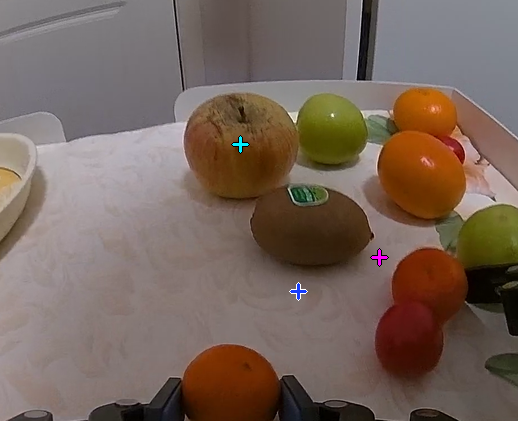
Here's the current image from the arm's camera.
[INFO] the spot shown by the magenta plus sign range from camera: 233mm.
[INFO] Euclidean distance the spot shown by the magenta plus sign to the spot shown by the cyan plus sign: 102mm.
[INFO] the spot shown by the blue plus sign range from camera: 211mm.
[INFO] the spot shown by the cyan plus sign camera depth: 241mm.
